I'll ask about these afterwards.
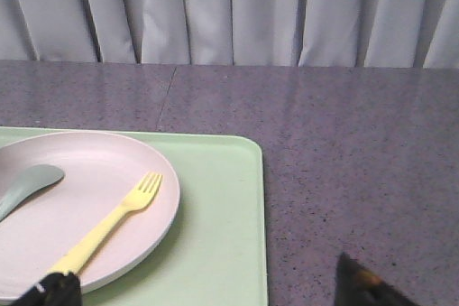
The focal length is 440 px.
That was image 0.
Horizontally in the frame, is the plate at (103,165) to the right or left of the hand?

left

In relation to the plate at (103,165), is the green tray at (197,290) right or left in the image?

right

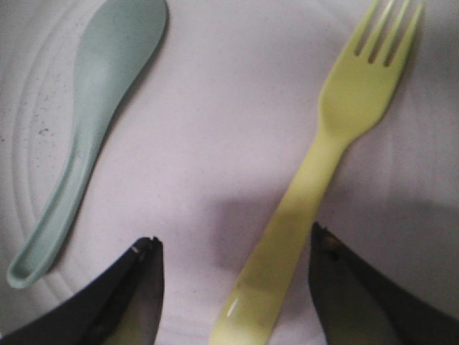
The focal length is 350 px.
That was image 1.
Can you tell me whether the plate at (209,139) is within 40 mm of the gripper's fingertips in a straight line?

no

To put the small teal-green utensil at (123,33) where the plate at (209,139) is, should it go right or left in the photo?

right

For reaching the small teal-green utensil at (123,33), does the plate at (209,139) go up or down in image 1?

up

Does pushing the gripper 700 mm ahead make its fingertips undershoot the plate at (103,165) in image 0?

no

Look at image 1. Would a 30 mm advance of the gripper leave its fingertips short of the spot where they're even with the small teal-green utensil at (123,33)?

yes

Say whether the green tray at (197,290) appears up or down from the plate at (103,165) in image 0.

down

